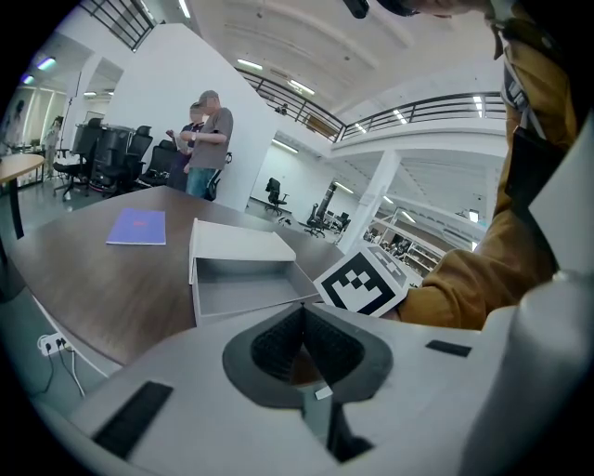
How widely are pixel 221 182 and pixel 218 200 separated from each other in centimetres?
33.2

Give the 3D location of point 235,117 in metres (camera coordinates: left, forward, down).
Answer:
(1.106, 1.886, -2.051)

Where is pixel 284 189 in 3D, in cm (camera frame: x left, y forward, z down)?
(56.5, 534.6, -181.9)

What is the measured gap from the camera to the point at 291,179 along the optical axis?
5261 millimetres

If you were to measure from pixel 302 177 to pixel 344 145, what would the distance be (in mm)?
2313

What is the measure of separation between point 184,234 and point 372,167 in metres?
4.833

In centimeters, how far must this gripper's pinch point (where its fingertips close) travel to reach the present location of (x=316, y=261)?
52.6

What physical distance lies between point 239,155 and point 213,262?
102.65 inches

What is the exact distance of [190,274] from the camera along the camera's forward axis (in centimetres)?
23.0

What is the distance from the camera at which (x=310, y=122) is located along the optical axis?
3.705 m

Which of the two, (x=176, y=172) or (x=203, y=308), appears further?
(x=176, y=172)

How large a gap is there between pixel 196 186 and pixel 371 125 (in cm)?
423.9

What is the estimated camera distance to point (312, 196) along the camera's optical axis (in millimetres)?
5724

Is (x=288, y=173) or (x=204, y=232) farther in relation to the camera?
(x=288, y=173)

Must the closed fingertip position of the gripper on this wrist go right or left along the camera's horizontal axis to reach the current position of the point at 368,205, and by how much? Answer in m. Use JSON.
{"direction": "right", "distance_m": 1.204}

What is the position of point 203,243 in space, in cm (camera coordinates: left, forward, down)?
(19.1, 24.9, 1.6)

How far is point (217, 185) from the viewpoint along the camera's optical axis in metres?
2.229

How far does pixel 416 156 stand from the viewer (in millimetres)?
1720

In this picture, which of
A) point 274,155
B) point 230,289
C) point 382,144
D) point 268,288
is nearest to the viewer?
point 230,289

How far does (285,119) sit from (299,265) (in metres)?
4.369

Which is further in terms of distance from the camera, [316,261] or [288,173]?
[288,173]

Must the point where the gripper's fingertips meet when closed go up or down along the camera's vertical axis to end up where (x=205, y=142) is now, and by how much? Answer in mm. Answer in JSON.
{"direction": "up", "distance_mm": 933}

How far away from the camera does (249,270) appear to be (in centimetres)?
31.5

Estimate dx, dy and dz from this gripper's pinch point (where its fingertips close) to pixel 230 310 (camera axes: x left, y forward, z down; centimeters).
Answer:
(13.1, 11.0, 8.1)

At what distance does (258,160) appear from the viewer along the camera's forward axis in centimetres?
240.2

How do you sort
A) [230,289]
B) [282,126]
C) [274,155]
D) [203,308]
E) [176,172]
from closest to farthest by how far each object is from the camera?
[203,308], [230,289], [176,172], [282,126], [274,155]

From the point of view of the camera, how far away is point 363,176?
190.80 inches
